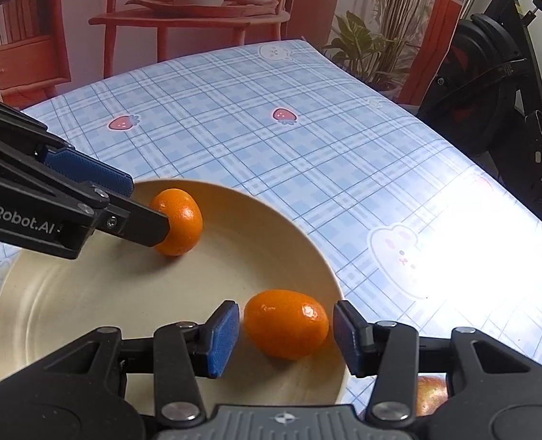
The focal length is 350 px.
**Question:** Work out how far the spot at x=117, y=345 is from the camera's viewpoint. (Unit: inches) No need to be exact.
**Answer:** Approx. 3 inches.

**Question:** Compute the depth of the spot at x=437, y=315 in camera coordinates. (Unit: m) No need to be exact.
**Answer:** Approx. 0.22 meters.

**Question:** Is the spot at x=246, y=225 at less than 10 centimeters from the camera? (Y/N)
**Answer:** N.

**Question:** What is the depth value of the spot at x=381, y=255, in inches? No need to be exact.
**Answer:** Approx. 10 inches.

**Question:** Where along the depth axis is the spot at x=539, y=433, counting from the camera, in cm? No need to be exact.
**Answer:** Approx. 4 centimeters.

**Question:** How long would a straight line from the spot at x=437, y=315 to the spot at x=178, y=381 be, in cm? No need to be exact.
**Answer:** Approx. 20 centimeters.

